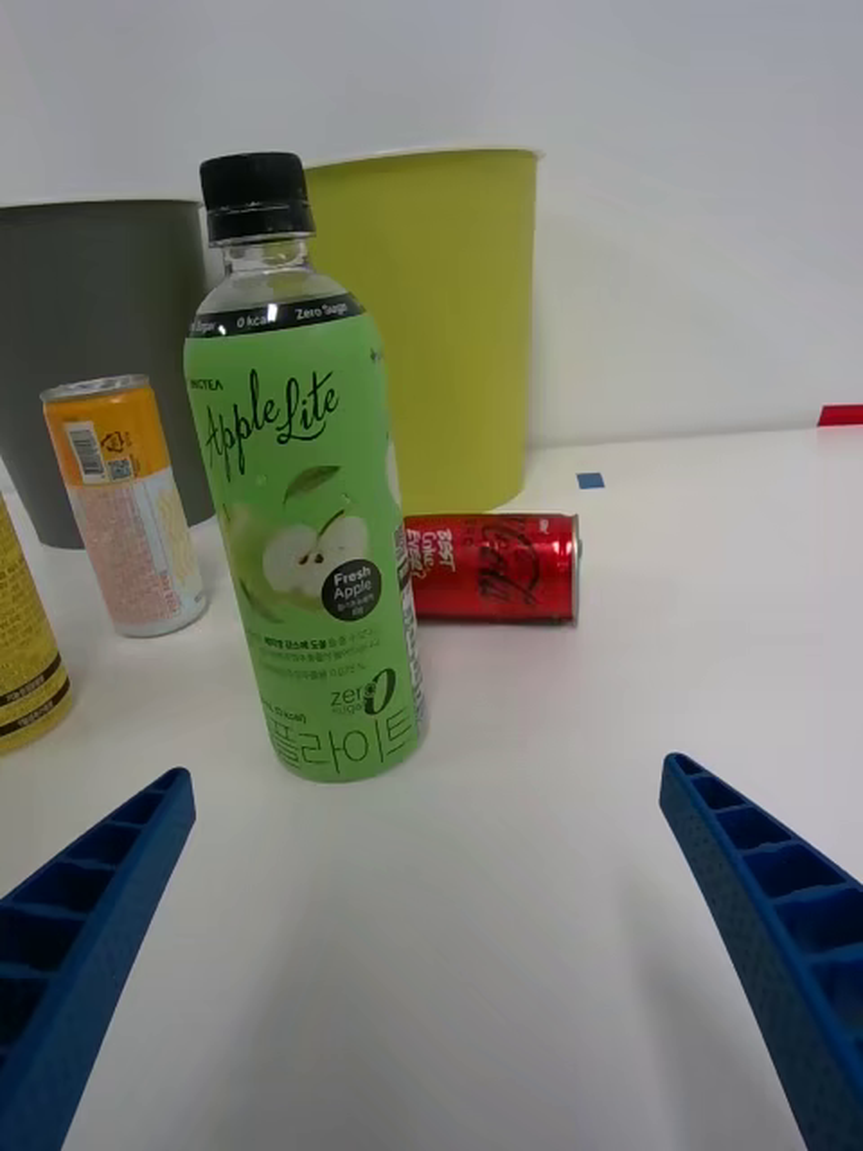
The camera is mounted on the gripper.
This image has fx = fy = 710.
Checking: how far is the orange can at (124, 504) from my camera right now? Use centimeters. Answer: 35.5 centimeters or so.
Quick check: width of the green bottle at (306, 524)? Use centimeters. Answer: Around 5.9 centimeters, I'd say.
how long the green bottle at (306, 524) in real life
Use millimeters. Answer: About 206 millimeters, I think.
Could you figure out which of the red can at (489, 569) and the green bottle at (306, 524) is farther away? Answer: The red can is further.
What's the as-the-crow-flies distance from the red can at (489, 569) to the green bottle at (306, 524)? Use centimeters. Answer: Close to 14.1 centimeters.
